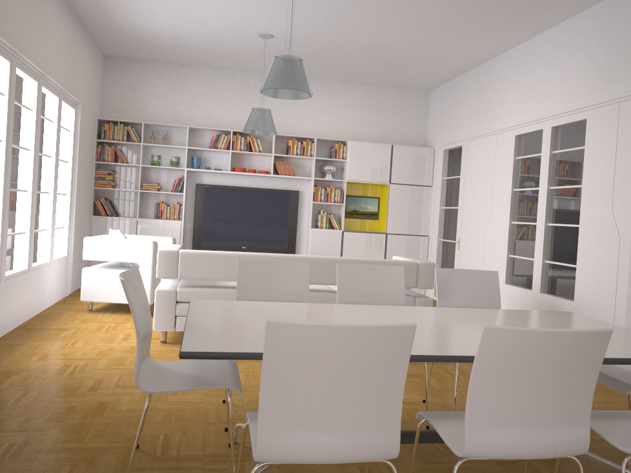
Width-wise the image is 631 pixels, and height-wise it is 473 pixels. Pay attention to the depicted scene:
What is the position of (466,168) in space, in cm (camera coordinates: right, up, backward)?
(220, 99, -829)

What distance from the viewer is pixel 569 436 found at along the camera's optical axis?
199 centimetres

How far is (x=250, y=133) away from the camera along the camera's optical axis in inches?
295

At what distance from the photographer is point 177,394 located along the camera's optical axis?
3814 mm

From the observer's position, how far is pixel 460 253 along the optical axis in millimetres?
8339

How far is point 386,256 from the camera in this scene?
944 cm

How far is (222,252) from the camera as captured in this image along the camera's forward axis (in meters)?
5.18

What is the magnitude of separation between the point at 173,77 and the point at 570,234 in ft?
20.8

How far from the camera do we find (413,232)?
9510 millimetres

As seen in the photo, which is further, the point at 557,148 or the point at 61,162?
the point at 61,162

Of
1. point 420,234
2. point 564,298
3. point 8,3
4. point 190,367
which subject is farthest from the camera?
point 420,234

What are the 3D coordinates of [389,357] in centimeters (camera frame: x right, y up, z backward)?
(23, -38, -181)

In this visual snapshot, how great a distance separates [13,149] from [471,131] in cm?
586

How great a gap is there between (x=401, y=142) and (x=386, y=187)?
895 mm

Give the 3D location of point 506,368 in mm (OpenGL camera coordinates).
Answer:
(629, -435, -1894)

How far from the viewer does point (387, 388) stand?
185 centimetres

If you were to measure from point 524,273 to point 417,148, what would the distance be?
3.39 m

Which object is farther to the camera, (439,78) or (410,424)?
(439,78)

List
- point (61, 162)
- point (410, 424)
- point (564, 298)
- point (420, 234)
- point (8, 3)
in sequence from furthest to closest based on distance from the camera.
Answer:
point (420, 234) → point (61, 162) → point (564, 298) → point (8, 3) → point (410, 424)

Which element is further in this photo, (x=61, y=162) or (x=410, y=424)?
(x=61, y=162)

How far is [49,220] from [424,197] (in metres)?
5.73

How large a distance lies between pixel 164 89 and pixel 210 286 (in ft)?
16.0

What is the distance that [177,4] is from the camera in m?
6.37
